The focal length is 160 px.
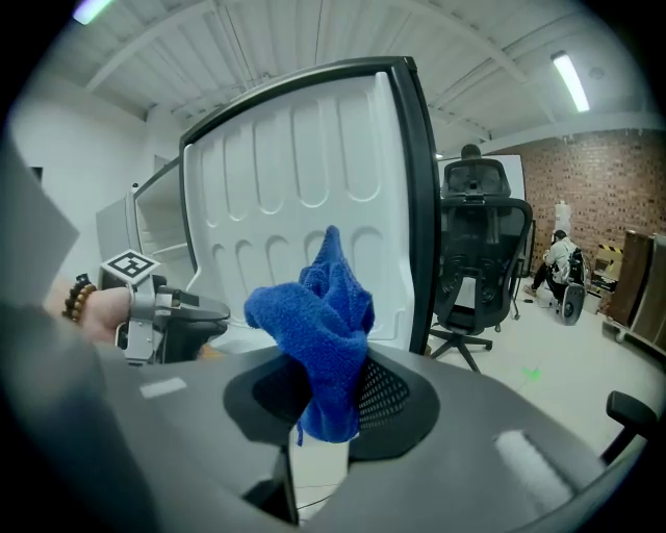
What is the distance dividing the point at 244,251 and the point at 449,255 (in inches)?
35.22

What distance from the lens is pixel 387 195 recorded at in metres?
0.166

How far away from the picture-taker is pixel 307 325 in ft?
0.242

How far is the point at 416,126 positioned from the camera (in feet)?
0.410

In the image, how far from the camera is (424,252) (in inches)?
6.35

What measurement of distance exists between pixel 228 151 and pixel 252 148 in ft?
0.158

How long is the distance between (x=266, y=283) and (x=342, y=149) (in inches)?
8.39

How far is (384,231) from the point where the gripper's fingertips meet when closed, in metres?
0.133

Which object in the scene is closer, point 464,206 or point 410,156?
point 410,156

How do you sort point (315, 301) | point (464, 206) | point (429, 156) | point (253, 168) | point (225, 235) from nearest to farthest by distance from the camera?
1. point (315, 301)
2. point (429, 156)
3. point (253, 168)
4. point (225, 235)
5. point (464, 206)

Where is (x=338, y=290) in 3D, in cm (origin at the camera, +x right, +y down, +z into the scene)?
(0.3, 1.7, 9.5)

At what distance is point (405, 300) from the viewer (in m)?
0.145

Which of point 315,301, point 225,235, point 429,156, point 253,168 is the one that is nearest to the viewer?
point 315,301

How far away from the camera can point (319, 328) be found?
7.5 centimetres

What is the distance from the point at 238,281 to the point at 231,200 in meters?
0.132

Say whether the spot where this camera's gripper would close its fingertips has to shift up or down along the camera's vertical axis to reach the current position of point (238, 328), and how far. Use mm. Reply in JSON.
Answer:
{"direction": "down", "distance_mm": 73}

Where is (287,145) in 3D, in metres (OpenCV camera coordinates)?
(-0.059, -0.153, 0.171)

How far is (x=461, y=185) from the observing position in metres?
0.575

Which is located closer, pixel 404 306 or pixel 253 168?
pixel 404 306

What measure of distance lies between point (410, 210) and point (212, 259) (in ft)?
1.035

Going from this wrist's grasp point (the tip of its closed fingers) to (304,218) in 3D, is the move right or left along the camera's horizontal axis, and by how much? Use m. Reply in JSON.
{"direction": "left", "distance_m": 0.030}

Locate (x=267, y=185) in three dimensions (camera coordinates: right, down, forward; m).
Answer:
(-0.089, -0.105, 0.190)

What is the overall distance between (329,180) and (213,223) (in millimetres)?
204

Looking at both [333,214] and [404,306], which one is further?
[333,214]

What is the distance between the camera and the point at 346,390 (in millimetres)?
76

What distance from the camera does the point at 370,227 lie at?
18.0 centimetres

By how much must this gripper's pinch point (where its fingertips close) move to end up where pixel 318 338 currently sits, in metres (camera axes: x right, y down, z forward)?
(0.000, -0.016, -0.033)
